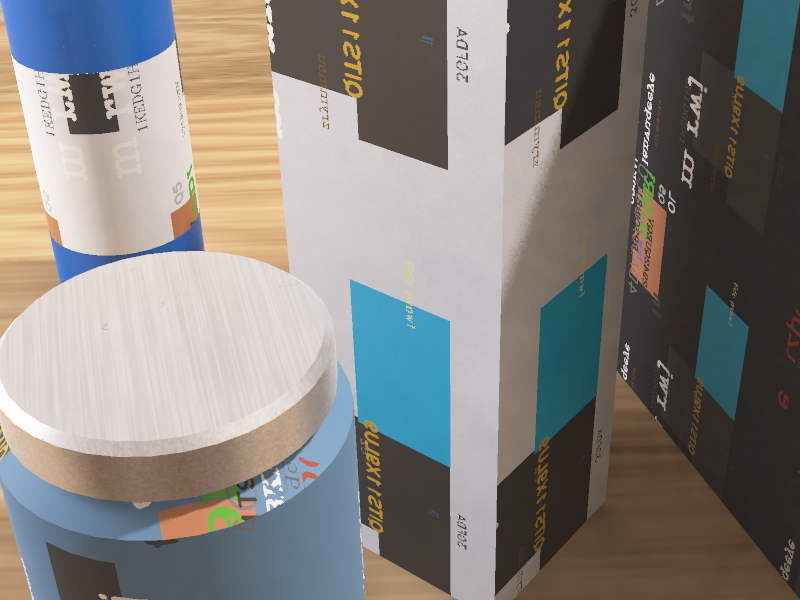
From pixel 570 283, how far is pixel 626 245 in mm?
31

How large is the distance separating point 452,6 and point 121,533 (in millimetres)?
135

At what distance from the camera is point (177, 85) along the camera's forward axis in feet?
1.554

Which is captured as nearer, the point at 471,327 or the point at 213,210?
the point at 471,327

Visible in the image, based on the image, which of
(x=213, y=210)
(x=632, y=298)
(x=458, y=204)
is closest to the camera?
(x=458, y=204)

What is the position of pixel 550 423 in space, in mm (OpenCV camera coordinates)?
(44, 36, 366)

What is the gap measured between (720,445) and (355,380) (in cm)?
12.8

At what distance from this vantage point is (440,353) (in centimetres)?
34.1

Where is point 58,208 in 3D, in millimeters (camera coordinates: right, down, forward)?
(-130, -35, 482)

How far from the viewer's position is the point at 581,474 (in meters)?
0.399

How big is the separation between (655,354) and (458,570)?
116 millimetres

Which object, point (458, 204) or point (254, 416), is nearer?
point (254, 416)

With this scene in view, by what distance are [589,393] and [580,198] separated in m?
0.074

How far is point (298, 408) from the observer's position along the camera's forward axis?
241 mm

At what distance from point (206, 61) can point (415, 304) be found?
597 mm

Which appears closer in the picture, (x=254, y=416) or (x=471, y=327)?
(x=254, y=416)

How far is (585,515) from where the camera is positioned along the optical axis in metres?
0.413

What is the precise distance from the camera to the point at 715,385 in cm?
40.9

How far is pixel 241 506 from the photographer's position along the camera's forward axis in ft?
0.789

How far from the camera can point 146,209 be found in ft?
1.575

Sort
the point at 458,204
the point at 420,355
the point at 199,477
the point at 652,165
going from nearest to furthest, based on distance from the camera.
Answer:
1. the point at 199,477
2. the point at 458,204
3. the point at 420,355
4. the point at 652,165

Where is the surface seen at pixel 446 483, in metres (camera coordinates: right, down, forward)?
(0.013, 0.053, 0.366)

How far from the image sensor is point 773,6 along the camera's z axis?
336mm
